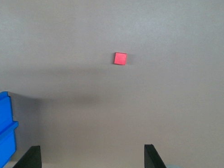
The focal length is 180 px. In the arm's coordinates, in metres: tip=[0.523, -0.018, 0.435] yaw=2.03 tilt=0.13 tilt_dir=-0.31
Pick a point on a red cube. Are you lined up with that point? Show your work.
Red cube: pixel (120, 58)
Spot straight below the gripper: (111, 74)
Error right in the picture: about 0.029 m
Error up in the picture: about 0.056 m
Picture right, in the arm's axes = (cos(yaw), sin(yaw)) = (cos(2.03), sin(2.03)) = (-0.443, 0.896)
Picture up, in the arm's axes = (-sin(yaw), cos(yaw)) = (-0.896, -0.443)
Move = error right * picture right + error up * picture up = 0.029 * (-0.443, 0.896) + 0.056 * (-0.896, -0.443) = (-0.063, 0.001) m
Target = tip + move = (0.523, -0.018) + (-0.063, 0.001) = (0.460, -0.017) m
Distance to move = sqrt((-0.063)^2 + 0.001^2) = 0.063 m
Lined up (within 0.02 m)? 0.063 >= 0.02, so no
